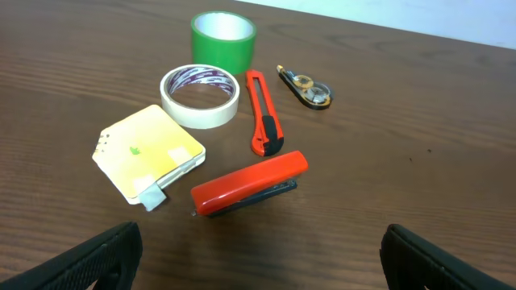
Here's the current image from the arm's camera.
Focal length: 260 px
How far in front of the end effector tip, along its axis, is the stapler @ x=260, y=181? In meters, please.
Close to 0.127 m.

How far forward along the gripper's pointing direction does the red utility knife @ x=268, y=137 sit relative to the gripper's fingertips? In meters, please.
It's 0.188 m.

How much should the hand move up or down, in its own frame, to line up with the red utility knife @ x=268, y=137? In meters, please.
You'd move 0.047 m down.

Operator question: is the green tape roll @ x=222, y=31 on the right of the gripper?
no

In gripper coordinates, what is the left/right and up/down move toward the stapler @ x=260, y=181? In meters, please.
Go 0.002 m right and 0.062 m down.

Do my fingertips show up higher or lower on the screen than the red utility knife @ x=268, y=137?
In the photo, the fingertips appear lower than the red utility knife @ x=268, y=137.

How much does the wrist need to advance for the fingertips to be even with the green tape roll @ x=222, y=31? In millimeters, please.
Roughly 329 mm.

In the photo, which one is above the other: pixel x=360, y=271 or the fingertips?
The fingertips appear above pixel x=360, y=271 in the photo.

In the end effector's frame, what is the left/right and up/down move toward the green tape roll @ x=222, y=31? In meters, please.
It's 0.052 m left and 0.054 m up.

